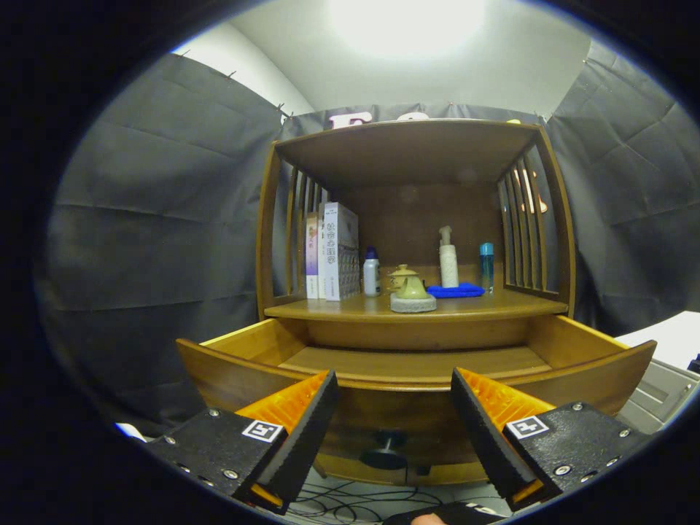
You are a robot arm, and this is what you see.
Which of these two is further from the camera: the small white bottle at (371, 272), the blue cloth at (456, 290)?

The small white bottle

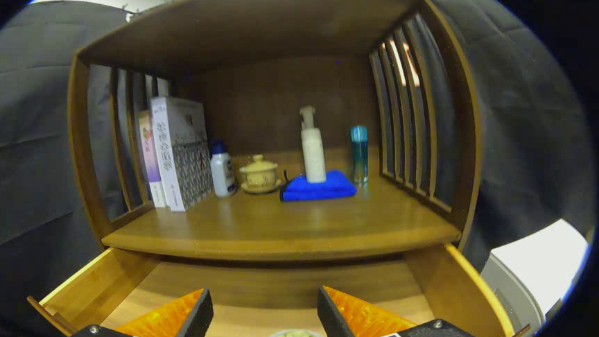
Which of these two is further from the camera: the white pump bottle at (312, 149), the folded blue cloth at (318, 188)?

The white pump bottle

